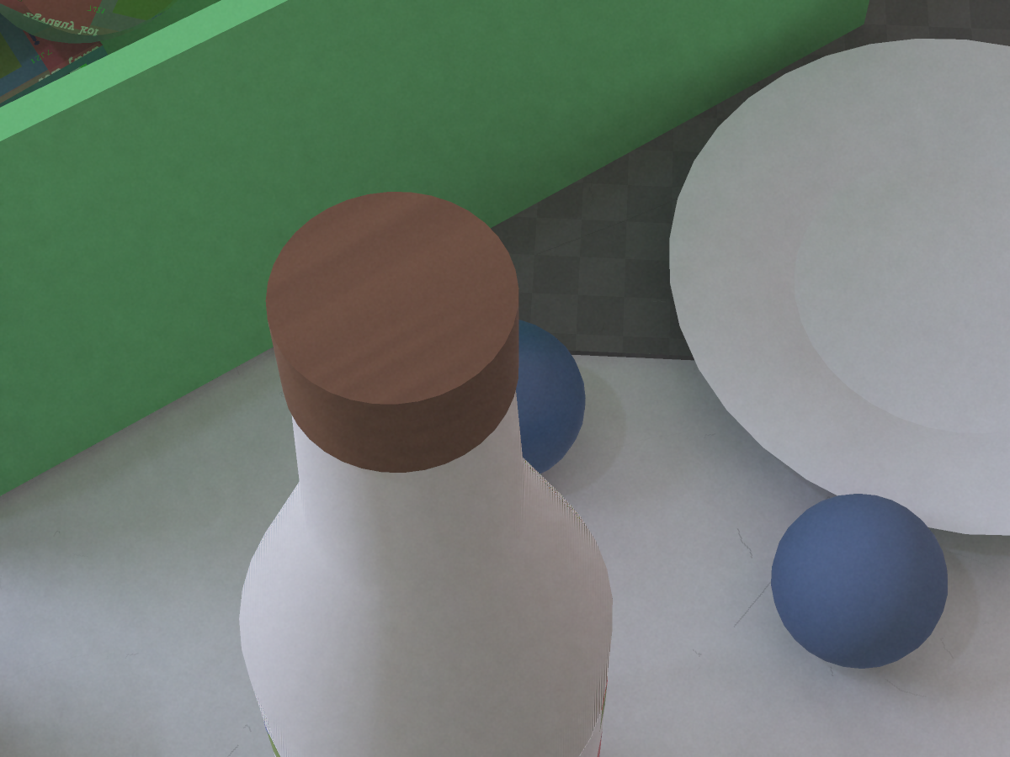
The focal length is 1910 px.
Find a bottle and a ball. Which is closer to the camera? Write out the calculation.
Bottle: at (417, 509), depth: about 24.3 cm
Ball: at (859, 580), depth: about 41.8 cm
Comparison: 24.3 < 41.8
Answer: bottle
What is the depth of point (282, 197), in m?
0.444
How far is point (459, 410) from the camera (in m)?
0.225
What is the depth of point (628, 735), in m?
0.440
